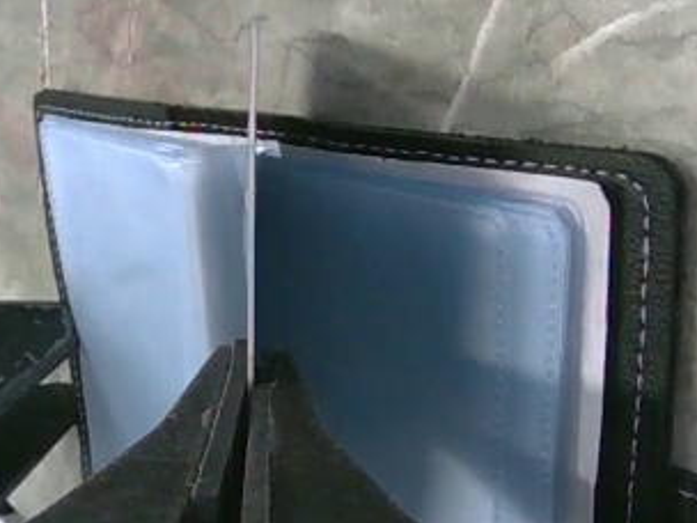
Q1. quick check: the spot at pixel (521, 503) or the spot at pixel (218, 414) closer to cam?
A1. The spot at pixel (218, 414)

Q2. quick check: the spot at pixel (17, 42) or the spot at pixel (576, 501) closer to cam?
A2. The spot at pixel (576, 501)

Q3. quick check: the spot at pixel (42, 129) or the spot at pixel (695, 125) closer to cam?
A3. The spot at pixel (695, 125)

